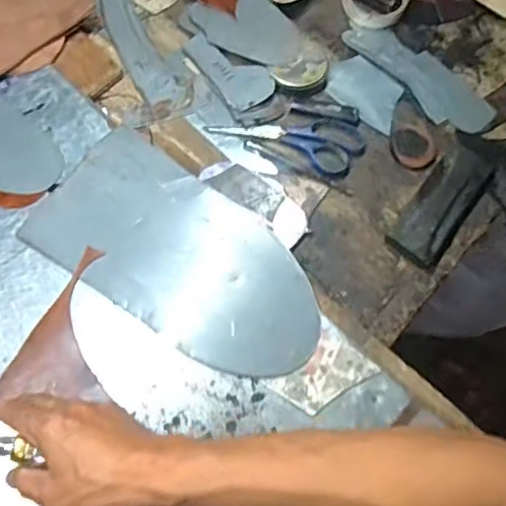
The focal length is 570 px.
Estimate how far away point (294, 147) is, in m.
0.662
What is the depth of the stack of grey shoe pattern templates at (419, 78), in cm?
73.9
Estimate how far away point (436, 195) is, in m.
0.619
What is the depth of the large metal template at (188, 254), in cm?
57.9
